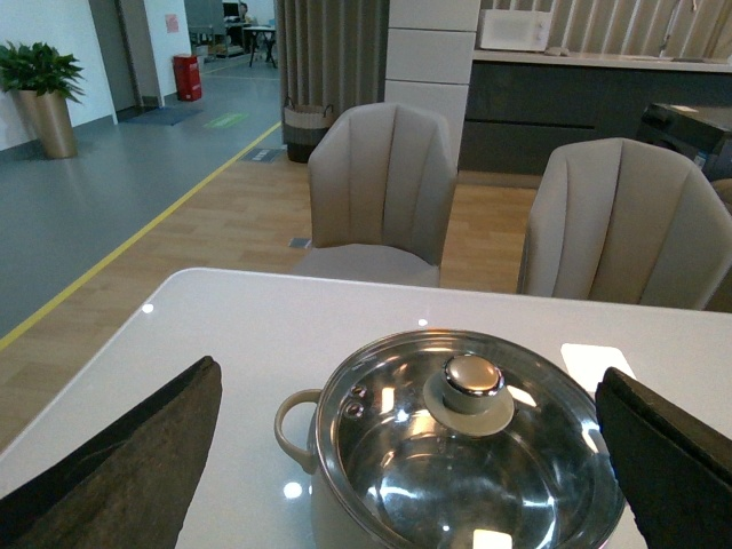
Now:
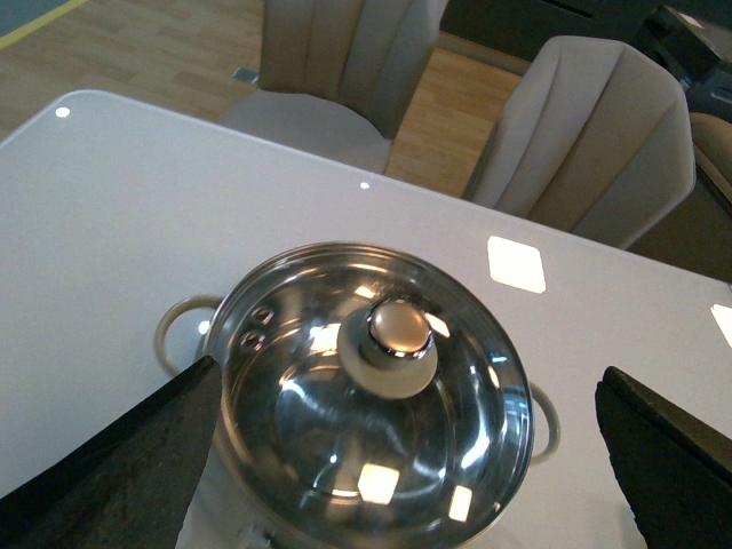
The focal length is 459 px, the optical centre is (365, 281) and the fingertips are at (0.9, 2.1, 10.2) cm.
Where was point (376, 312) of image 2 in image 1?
[451, 364]
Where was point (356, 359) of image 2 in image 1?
[443, 409]
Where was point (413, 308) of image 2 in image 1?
[482, 359]
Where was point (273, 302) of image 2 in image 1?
[366, 386]
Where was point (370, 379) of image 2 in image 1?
[458, 423]
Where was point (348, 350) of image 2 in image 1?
[434, 403]
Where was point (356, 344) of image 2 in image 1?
[440, 398]
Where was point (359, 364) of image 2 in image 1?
[446, 412]
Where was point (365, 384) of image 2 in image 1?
[455, 428]
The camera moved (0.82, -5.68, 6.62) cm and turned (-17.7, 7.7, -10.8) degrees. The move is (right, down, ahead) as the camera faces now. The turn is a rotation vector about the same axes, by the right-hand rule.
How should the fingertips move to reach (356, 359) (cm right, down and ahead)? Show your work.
Match in image 1: (443, 409)
Lens distortion: small
Without the rotation = (443, 409) rotated by (17.7, -7.7, 10.8) degrees = (368, 270)
Disparity in y = 270 − 359 = -89 px
Pixels from centre = 270 − 281 = -11 px
Depth = (focal length × move down − pixels from centre × move ahead) / disparity = (459 × (-5.68) − (-11) × 6.62) / (-89) = (-2607.12 − (-72.82)) / (-89) = -2534.3 / (-89) = 28.5 cm
Right of the camera = (x − centre x) × depth / focal length = (356 − 365) × 28.5 / 459 = -0.6 cm
Down from the camera = (y − centre y) × depth / focal length = (359 − 281) × 28.5 / 459 = 4.8 cm
Offset = (right, down, depth) − fingertips = (-0.6, 4.8, 28.5) − (0.9, 2.1, 10.2) = (-1.5, 2.7, 18.3) cm
Would the fingertips close on that exact spot? no
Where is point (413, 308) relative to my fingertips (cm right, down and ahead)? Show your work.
Match in image 1: (482, 359)
Lens distortion: small
Without the rotation = (482, 359) rotated by (17.7, -7.7, 10.8) degrees = (414, 231)
Disparity in y = 231 − 308 = -77 px
Pixels from centre = 231 − 281 = -50 px
Depth = (focal length × move down − pixels from centre × move ahead) / disparity = (459 × (-5.68) − (-50) × 6.62) / (-77) = (-2607.12 − (-331)) / (-77) = -2276.12 / (-77) = 29.6 cm
Right of the camera = (x − centre x) × depth / focal length = (413 − 365) × 29.6 / 459 = 3.1 cm
Down from the camera = (y − centre y) × depth / focal length = (308 − 281) × 29.6 / 459 = 1.7 cm
Offset = (right, down, depth) − fingertips = (3.1, 1.7, 29.6) − (0.9, 2.1, 10.2) = (2.2, -0.4, 19.4) cm
Would the fingertips close on that exact spot? no
